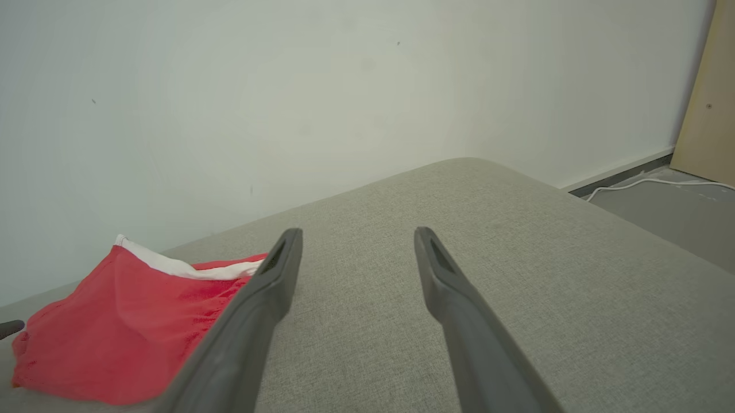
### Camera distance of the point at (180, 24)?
17.8 in.

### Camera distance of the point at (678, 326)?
7.4 in.

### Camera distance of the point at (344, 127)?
23.3 in.

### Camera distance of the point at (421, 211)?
14.1 in.

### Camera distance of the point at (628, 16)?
25.6 in.

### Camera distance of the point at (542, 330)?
7.9 in.

